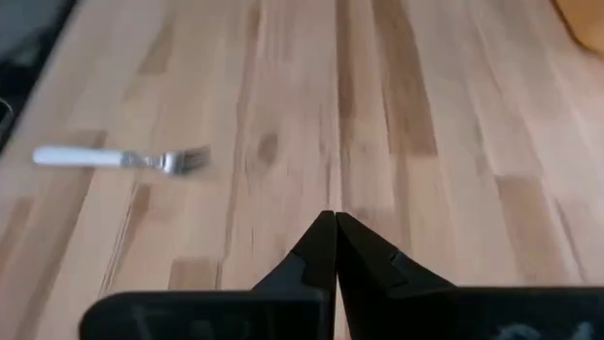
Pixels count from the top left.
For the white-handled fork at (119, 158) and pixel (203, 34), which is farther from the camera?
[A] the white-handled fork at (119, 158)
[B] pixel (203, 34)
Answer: B
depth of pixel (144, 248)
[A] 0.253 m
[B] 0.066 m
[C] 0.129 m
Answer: A
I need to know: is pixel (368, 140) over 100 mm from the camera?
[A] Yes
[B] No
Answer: A
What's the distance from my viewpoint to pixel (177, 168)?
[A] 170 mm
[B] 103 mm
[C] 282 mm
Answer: C
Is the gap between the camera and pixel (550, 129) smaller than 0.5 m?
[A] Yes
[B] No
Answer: A
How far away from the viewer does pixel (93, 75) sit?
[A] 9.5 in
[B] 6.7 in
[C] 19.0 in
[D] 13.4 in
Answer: D
